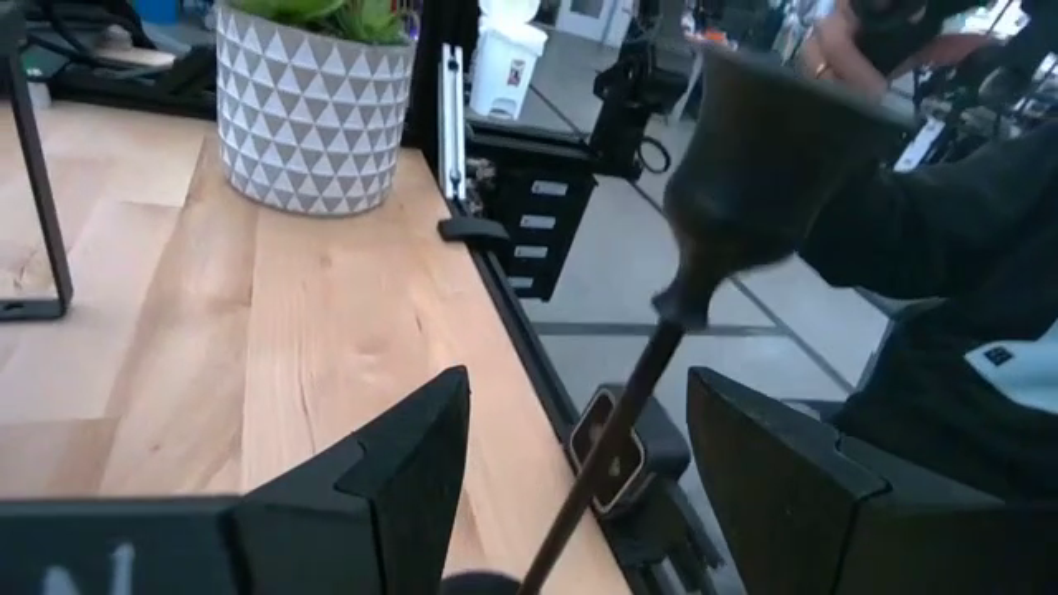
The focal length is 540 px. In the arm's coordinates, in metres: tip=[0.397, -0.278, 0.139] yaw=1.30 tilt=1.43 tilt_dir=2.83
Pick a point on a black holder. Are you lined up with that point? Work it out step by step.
Black holder: at (20, 308)
Going straight down, the gripper lands at: (582, 396)
Gap right in the image ≈ -0.230 m
Gap up in the image ≈ 0.136 m
Image right, in the arm's axes = (cos(yaw), sin(yaw)) = (cos(1.30), sin(1.30)) = (0.267, 0.964)
Image up, in the arm's axes = (-sin(yaw), cos(yaw)) = (-0.964, 0.267)
Move = gap right × image right + gap up × image up = -0.230 × (0.267, 0.964) + 0.136 × (-0.964, 0.267) = (-0.193, -0.185) m
New position = tip + move = (0.397, -0.278) + (-0.193, -0.185) = (0.204, -0.463) m
Length of the move = √((-0.193)² + (-0.185)²) = 0.267 m
Lined up (within 0.02 m)? 0.267 ≥ 0.02, so no
